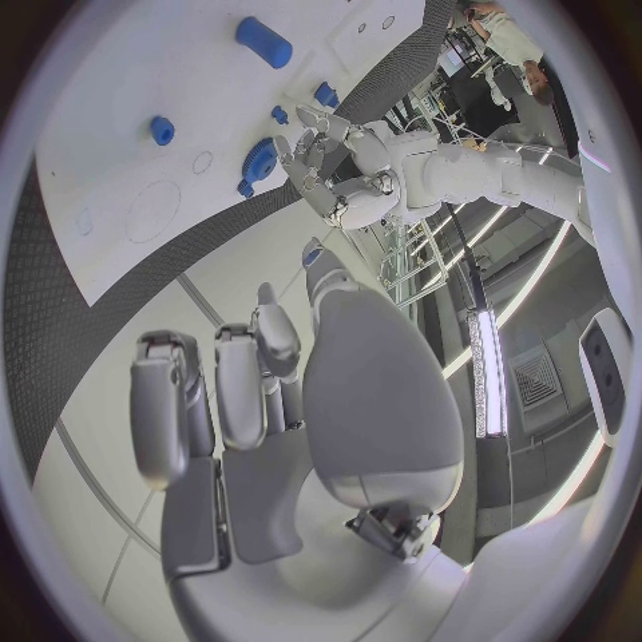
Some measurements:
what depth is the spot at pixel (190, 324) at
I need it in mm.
840 mm
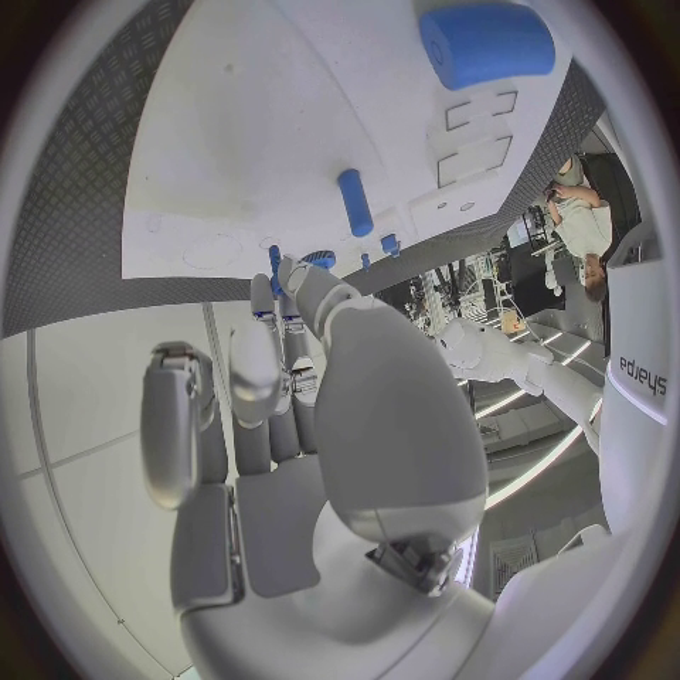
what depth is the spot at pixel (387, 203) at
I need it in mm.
186 mm
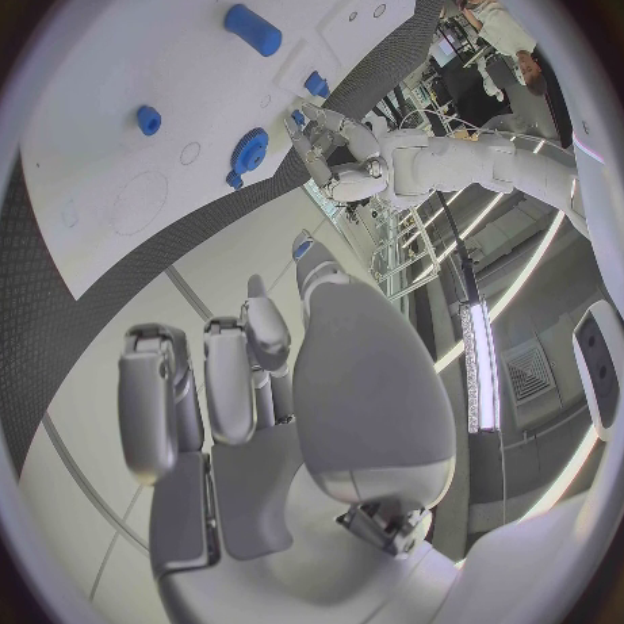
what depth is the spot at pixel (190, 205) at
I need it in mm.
203 mm
